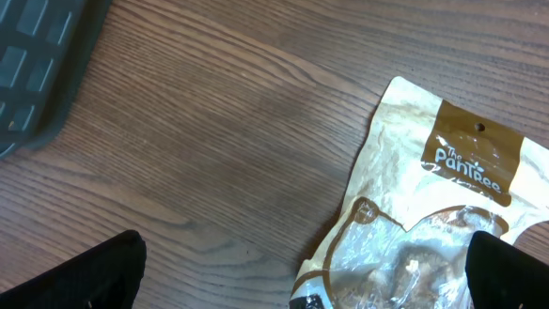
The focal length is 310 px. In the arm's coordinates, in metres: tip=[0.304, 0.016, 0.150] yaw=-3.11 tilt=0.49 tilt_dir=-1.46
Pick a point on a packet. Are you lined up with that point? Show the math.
Packet: at (454, 177)
Where the gripper would land: (308, 188)
Error right in the picture ≈ 0.104 m
Error up in the picture ≈ 0.012 m
Picture right, in the arm's axes = (cos(yaw), sin(yaw)) = (cos(-3.11), sin(-3.11)) = (-1.000, -0.032)
Picture up, in the arm's axes = (-sin(yaw), cos(yaw)) = (0.032, -1.000)
Move = error right × picture right + error up × picture up = 0.104 × (-1.000, -0.032) + 0.012 × (0.032, -1.000) = (-0.104, -0.015) m
Goal = tip + move = (0.304, 0.016) + (-0.104, -0.015) = (0.200, 0.001) m
Distance to move = √((-0.104)² + (-0.015)²) = 0.105 m
Lined up (within 0.02 m)? 0.105 ≥ 0.02, so no
